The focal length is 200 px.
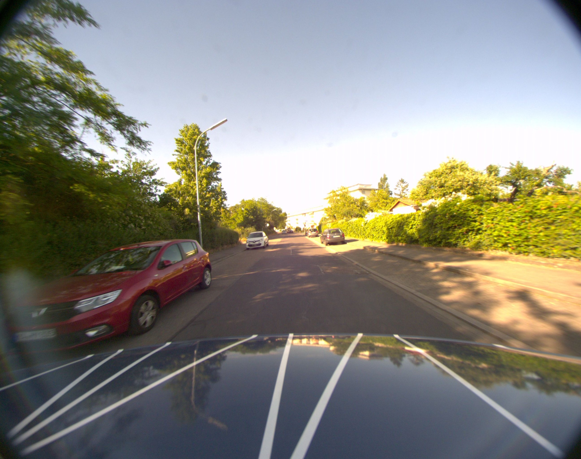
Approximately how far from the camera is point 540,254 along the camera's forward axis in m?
5.59

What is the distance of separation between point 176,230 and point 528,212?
16449 mm

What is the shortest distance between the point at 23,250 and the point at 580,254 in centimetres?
1335

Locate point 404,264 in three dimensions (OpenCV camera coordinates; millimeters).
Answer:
(4545, 1300, 8186)

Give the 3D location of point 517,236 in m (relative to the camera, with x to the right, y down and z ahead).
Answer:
(6.65, 0.15, 6.02)

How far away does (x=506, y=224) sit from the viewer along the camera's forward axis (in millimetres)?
6348

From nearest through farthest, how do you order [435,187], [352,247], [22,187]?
1. [22,187]
2. [435,187]
3. [352,247]

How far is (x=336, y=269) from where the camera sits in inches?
336

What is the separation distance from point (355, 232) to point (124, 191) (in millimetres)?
19053

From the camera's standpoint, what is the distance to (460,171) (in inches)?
444

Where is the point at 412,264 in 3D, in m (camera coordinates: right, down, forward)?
(4.72, 1.28, 7.93)

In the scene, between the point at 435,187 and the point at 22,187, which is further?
the point at 435,187

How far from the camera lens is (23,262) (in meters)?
4.81

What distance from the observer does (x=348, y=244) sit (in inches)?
672

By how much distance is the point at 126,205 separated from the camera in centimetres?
587

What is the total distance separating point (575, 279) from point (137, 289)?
9.03m

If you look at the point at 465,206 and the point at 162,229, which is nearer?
the point at 465,206

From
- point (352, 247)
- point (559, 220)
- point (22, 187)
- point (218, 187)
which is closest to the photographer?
point (559, 220)

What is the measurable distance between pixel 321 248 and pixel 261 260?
6593mm

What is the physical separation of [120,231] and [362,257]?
11449 millimetres

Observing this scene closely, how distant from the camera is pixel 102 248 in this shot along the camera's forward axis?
21.9 ft

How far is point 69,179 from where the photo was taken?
5058 millimetres

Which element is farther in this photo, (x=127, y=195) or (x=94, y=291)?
(x=127, y=195)
